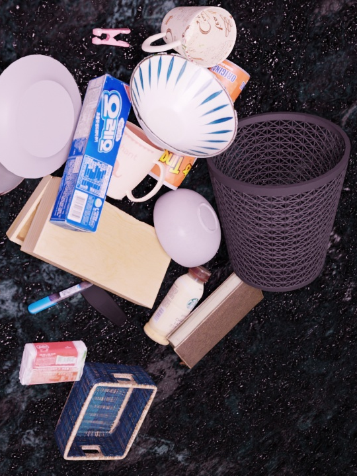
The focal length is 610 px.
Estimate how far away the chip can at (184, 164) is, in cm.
97.2
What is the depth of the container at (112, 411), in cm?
118.6
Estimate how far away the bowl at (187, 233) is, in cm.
101.2
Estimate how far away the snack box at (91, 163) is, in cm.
88.4
